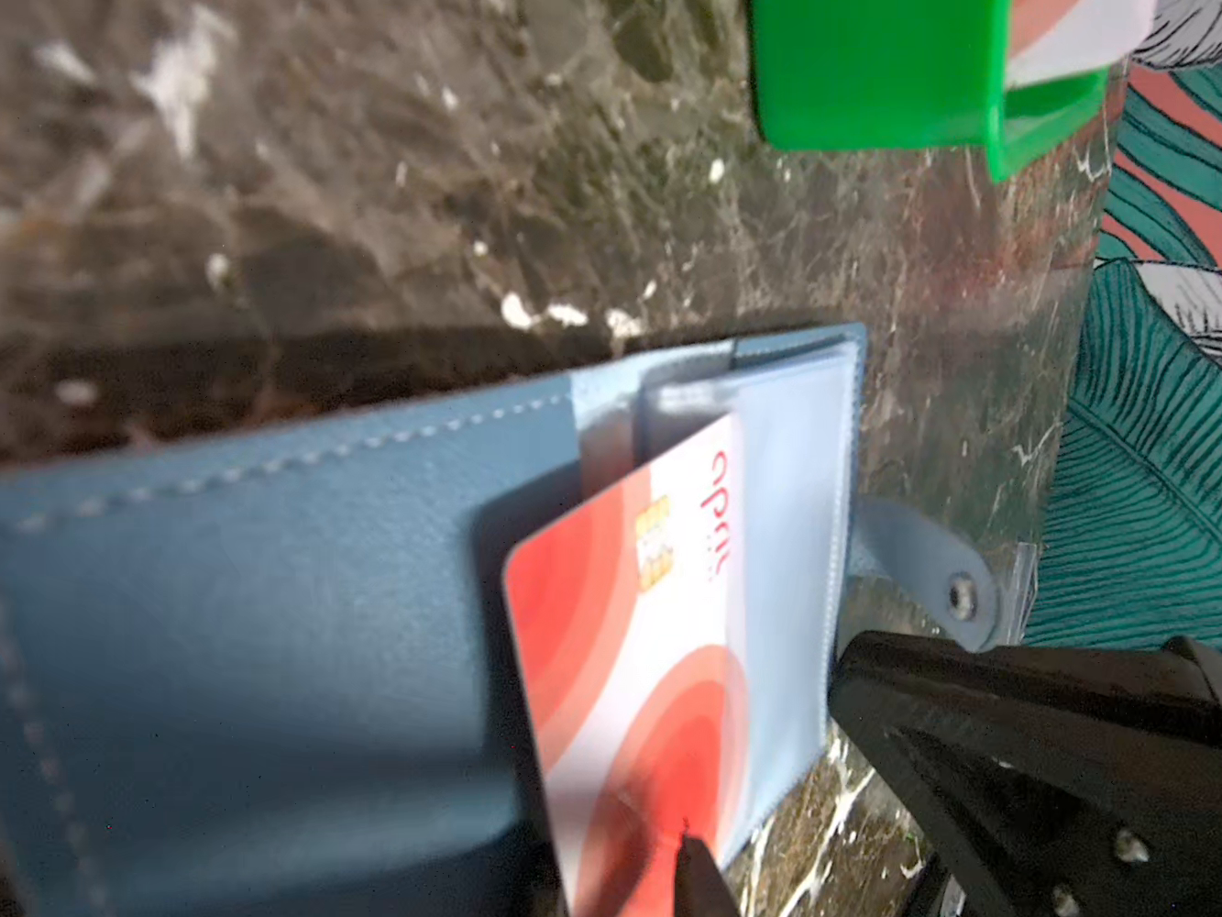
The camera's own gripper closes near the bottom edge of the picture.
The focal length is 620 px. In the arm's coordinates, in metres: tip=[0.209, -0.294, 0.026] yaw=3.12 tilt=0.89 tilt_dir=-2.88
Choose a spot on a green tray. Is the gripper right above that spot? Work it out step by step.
Green tray: at (880, 67)
Where the gripper would land: (615, 872)
Offset right in the image ≈ 0.041 m
Offset up in the image ≈ 0.110 m
Image right, in the arm's axes = (cos(yaw), sin(yaw)) = (cos(3.12), sin(3.12)) = (-1.000, 0.022)
Image up, in the arm's axes = (-sin(yaw), cos(yaw)) = (-0.022, -1.000)
Move = offset right × image right + offset up × image up = 0.041 × (-1.000, 0.022) + 0.110 × (-0.022, -1.000) = (-0.043, -0.109) m
New position = tip + move = (0.209, -0.294) + (-0.043, -0.109) = (0.166, -0.403) m
Length of the move = √((-0.043)² + (-0.109)²) = 0.117 m
Lined up (within 0.02 m)? 0.117 ≥ 0.02, so no
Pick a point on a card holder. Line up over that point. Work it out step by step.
Card holder: at (207, 636)
Where the gripper would land: (615, 872)
Offset right in the image ≈ -0.046 m
Offset up in the image ≈ 0.050 m
Image right, in the arm's axes = (cos(yaw), sin(yaw)) = (cos(3.12), sin(3.12)) = (-1.000, 0.022)
Image up, in the arm's axes = (-sin(yaw), cos(yaw)) = (-0.022, -1.000)
Move = offset right × image right + offset up × image up = -0.046 × (-1.000, 0.022) + 0.050 × (-0.022, -1.000) = (0.045, -0.051) m
New position = tip + move = (0.209, -0.294) + (0.045, -0.051) = (0.254, -0.345) m
Length of the move = √(0.045² + (-0.051)²) = 0.068 m
Lined up before the move (within 0.02 m)? 0.068 ≥ 0.02, so no
